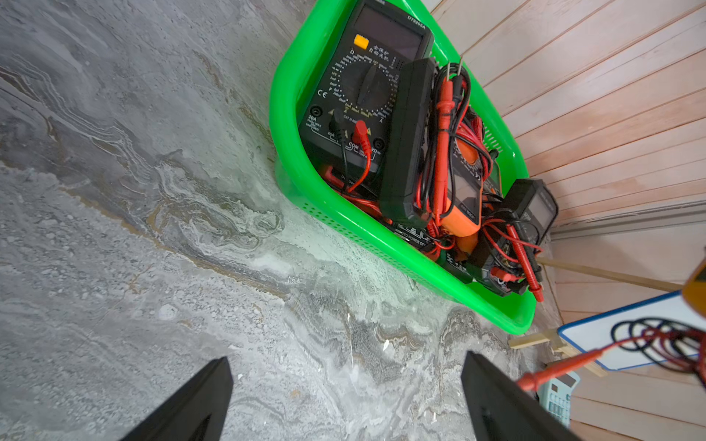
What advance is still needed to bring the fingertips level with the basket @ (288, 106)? Estimated 10 centimeters.
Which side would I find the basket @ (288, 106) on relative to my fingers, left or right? Left.
